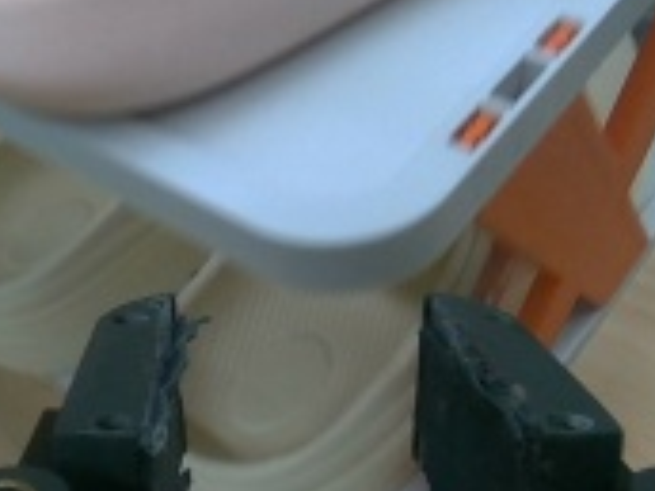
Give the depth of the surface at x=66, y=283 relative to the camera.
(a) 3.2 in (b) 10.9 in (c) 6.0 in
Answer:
b
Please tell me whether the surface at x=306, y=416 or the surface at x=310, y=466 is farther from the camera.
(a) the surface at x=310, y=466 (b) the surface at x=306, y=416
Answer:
b
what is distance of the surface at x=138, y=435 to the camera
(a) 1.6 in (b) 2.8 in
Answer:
b
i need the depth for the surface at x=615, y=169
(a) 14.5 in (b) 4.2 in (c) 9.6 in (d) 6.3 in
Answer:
c
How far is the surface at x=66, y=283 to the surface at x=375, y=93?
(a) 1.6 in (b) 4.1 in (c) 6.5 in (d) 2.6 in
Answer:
c
